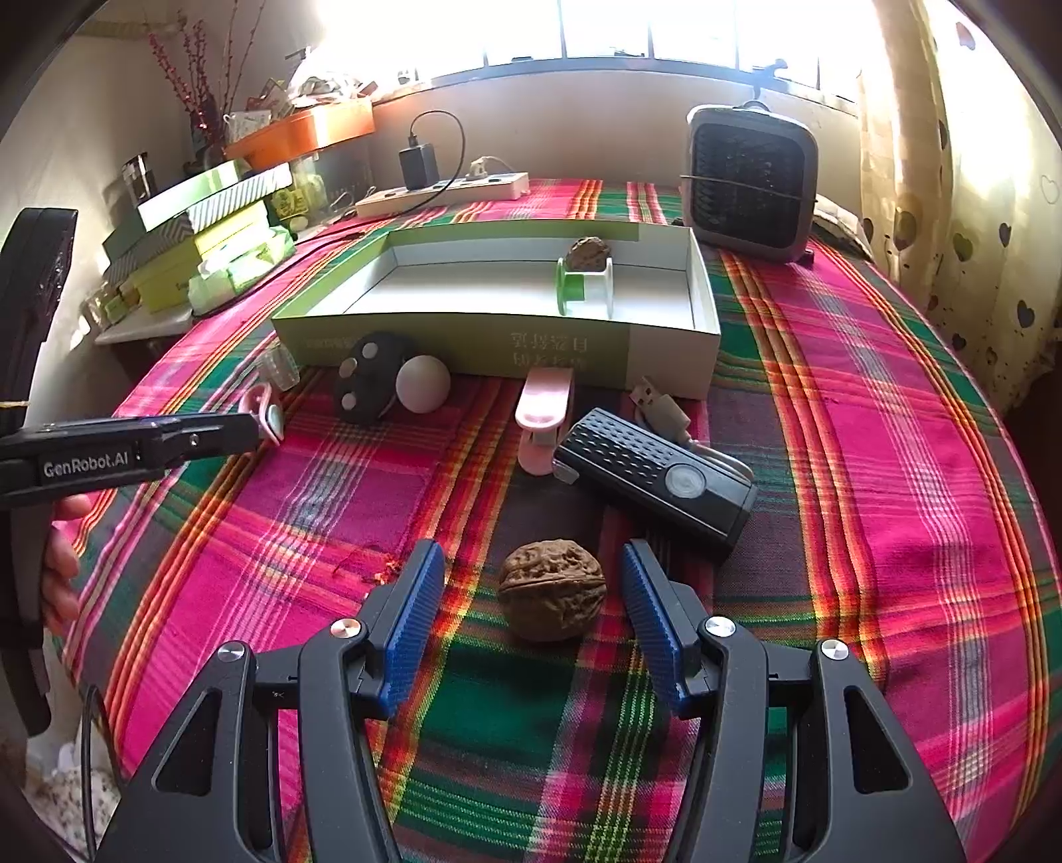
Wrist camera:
<question>Check whether the width of the white ball located at (422, 385) is under 1 centimetre. Return a boolean.</question>
<answer>false</answer>
<question>checking depth order, the white ball located at (422, 385) or the brown walnut located at (551, 585) nearer the camera?</question>
<answer>the brown walnut</answer>
<question>I'm about to grab the brown walnut located at (551, 585). How wide is it, in cm?</question>
<answer>2.8 centimetres</answer>
<question>Estimate how far from the lens the green-and-white box located at (473, 289) is. [cm]</question>
<answer>25.9 centimetres</answer>
